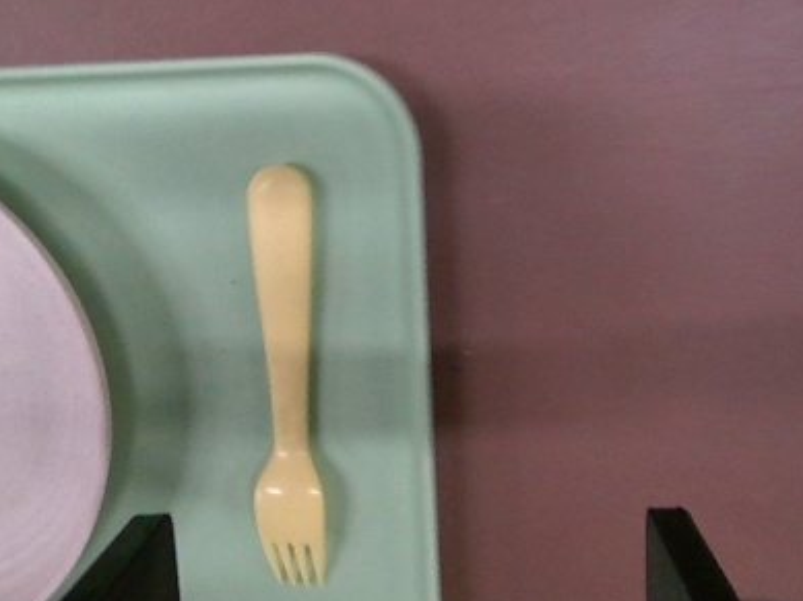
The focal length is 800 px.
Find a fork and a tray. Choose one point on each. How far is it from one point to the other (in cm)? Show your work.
Fork: at (287, 496), depth ≈ 28.2 cm
Tray: at (122, 162), depth ≈ 27.2 cm
Difference in the image plane ≈ 12.9 cm
Depth difference = 28.2 - 27.2 = 1.0 cm
Straight-line distance = √(difference in the image plane² + depth difference²) = √(12.9² + 1.0²) = 12.9 cm
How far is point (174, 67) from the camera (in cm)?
26.2
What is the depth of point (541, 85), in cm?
25.7
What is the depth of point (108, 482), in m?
0.293
